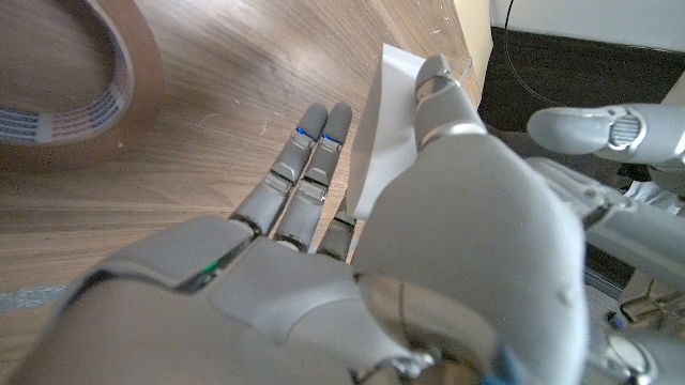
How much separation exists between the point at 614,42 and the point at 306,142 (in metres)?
2.03

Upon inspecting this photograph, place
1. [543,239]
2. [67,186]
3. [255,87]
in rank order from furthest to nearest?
[255,87], [67,186], [543,239]

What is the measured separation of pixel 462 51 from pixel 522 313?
0.58 meters

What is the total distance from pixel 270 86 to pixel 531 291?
257 millimetres

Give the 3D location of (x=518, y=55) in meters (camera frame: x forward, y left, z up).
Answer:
(1.560, -1.121, 0.880)

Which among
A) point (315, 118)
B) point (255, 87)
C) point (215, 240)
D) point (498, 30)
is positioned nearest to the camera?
point (215, 240)

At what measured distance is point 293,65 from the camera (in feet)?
0.82

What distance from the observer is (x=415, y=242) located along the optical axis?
6.1 centimetres

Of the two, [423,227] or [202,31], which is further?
[202,31]

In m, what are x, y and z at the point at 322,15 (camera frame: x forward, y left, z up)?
(0.247, 0.024, 0.177)

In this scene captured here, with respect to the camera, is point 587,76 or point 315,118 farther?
point 587,76

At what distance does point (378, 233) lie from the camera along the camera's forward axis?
2.64 inches

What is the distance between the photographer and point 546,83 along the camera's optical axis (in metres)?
1.46

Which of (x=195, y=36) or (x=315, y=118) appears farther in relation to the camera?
(x=195, y=36)

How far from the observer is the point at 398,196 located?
70 millimetres

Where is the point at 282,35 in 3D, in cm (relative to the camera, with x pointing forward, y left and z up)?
(22.8, 6.1, 14.5)

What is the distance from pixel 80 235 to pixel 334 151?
0.22m

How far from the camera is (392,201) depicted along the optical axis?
0.232 ft

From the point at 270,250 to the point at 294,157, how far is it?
6.2 cm

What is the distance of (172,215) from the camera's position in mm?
233

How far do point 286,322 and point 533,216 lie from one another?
6.1 centimetres

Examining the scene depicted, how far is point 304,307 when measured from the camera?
0.195 feet

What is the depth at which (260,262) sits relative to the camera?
0.07 m
